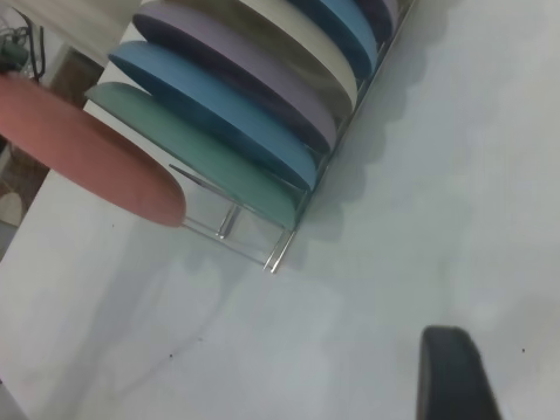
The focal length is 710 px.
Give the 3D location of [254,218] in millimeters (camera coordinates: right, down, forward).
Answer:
(-24, 8, 671)

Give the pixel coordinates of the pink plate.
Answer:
[79, 147]

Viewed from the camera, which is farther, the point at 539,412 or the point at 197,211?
the point at 197,211

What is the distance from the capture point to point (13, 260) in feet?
3.160

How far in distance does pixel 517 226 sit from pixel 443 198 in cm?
6.6

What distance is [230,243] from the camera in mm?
682

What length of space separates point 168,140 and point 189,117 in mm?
34

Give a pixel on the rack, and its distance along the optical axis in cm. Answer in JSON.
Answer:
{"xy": [277, 253], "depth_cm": 63.5}

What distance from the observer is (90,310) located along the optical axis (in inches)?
31.35

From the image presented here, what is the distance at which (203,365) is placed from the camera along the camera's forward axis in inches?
25.38

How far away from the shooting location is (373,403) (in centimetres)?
51.3

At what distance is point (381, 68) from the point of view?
633 millimetres

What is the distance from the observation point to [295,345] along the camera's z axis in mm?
581

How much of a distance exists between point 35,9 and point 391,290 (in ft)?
3.587

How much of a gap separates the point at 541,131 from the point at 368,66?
0.453 ft

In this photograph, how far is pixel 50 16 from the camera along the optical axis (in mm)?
1389

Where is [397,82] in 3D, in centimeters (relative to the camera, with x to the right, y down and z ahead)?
(10.2, -11.0, 61.3)

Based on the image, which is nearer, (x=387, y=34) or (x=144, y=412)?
(x=387, y=34)

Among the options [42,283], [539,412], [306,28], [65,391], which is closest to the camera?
[539,412]
